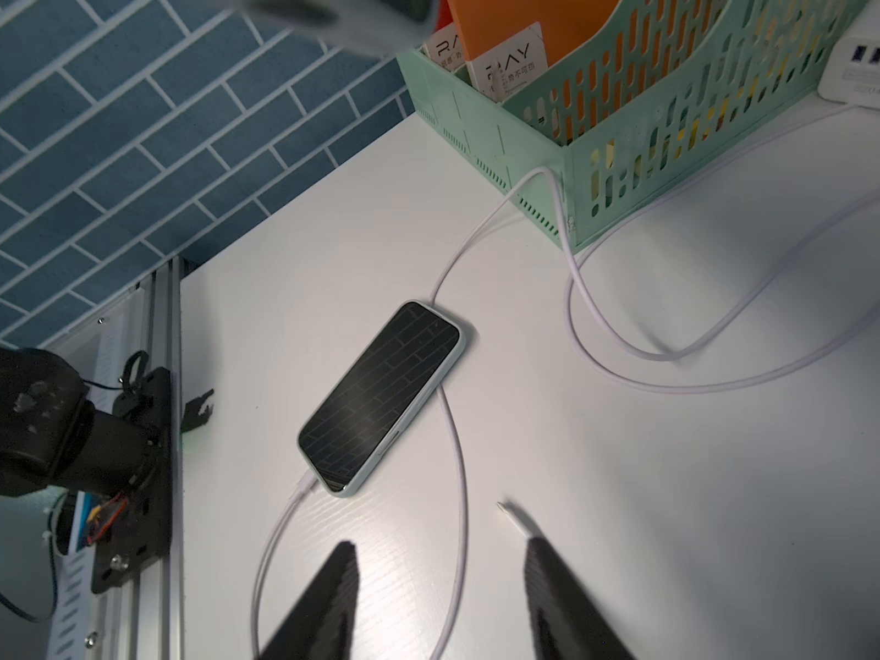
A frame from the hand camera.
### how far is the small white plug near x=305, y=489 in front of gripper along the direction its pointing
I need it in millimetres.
143 mm.

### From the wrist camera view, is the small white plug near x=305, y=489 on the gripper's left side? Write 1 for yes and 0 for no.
1

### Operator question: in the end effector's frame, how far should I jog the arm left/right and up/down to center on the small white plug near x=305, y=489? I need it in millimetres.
Left 98 mm / down 133 mm.

